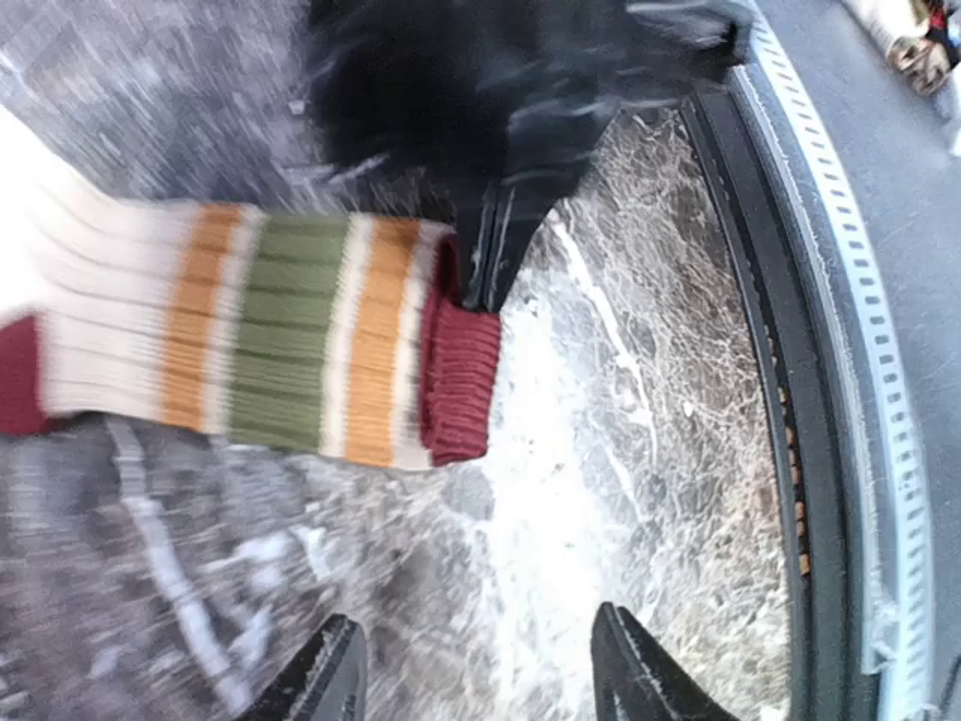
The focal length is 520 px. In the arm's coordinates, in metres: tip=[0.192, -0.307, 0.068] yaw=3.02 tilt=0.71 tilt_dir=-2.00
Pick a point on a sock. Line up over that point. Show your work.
Sock: at (242, 323)
Going straight down, the gripper lands at: (432, 586)
Gap right in the picture ≈ -0.060 m
Gap up in the picture ≈ 0.078 m
Picture right, in the arm's axes = (cos(yaw), sin(yaw)) = (cos(3.02), sin(3.02)) = (-0.993, 0.121)
Picture up, in the arm's axes = (-sin(yaw), cos(yaw)) = (-0.121, -0.993)
Move = gap right × picture right + gap up × picture up = -0.060 × (-0.993, 0.121) + 0.078 × (-0.121, -0.993) = (0.050, -0.085) m
Goal = tip + move = (0.192, -0.307) + (0.050, -0.085) = (0.242, -0.392) m
Length of the move = √(0.050² + (-0.085)²) = 0.099 m
Lined up to begin with (within 0.02 m)? 0.099 ≥ 0.02, so no
